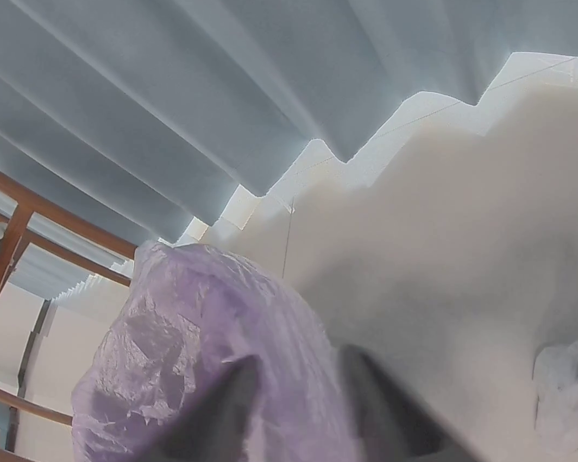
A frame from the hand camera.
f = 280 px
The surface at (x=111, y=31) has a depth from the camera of 31.4 centimeters.
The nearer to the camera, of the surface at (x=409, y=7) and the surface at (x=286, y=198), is the surface at (x=409, y=7).
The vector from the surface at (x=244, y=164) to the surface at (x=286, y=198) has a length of 11.9 centimeters.
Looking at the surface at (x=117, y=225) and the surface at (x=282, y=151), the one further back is the surface at (x=117, y=225).
